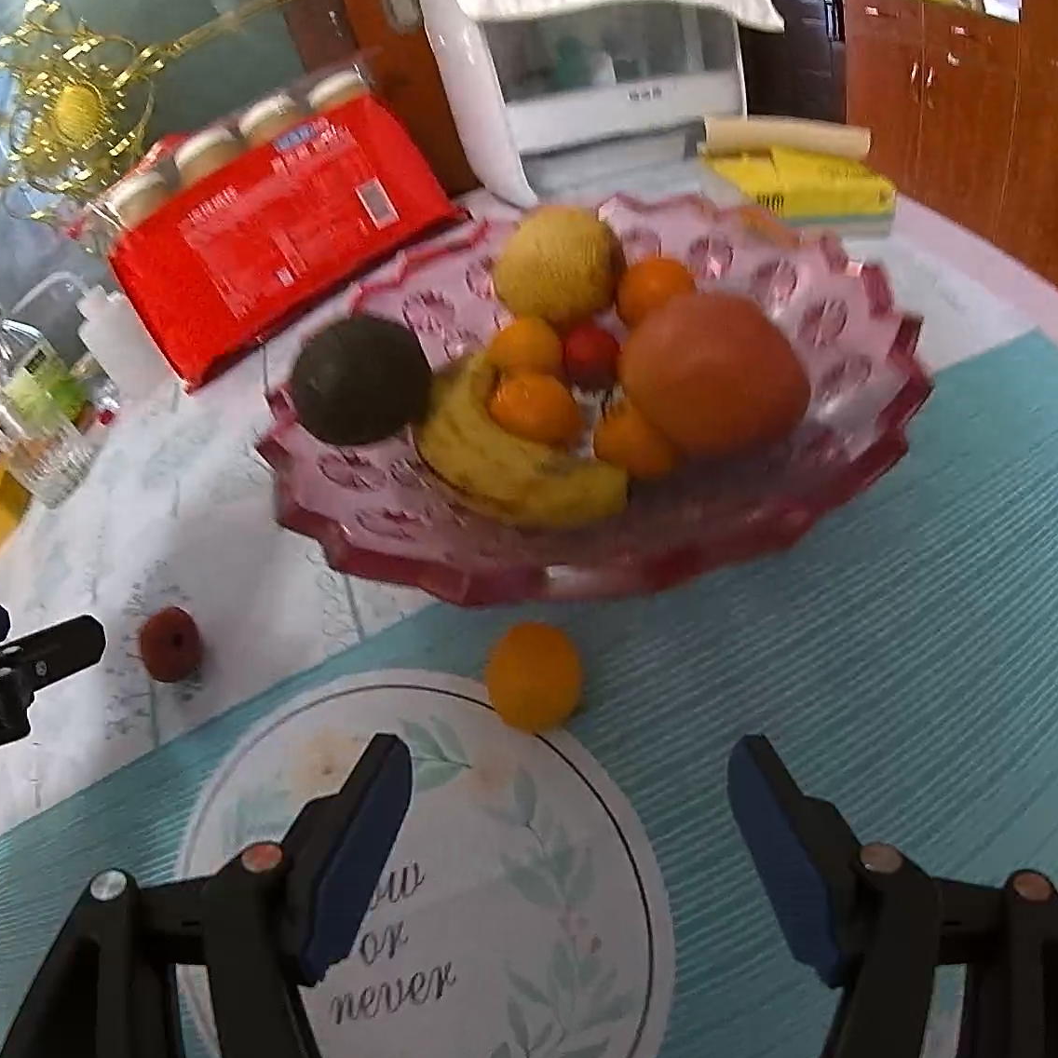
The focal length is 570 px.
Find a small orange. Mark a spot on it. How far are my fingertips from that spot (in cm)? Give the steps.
Where the fingertips would meet: at (574, 748), depth ≈ 12.9 cm
Small orange: at (533, 676), depth ≈ 17.7 cm
Ahead = object depth - fingertip depth = 17.7 - 12.9 = 4.8 cm
Right of the fingertips ≈ -1.3 cm
Down from the fingertips ≈ -1.0 cm
Straight-line distance = √(ahead² + right² + down²) = √(4.8² + (-1.3)² + (-1.0)²) = 5.1 cm
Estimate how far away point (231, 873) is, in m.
0.07
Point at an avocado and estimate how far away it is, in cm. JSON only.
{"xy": [360, 378], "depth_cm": 18.9}
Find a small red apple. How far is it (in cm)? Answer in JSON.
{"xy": [169, 644], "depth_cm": 21.8}
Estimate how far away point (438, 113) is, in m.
0.43
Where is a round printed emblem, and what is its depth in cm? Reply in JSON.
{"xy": [475, 884], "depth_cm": 17.0}
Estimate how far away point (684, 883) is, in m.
0.16
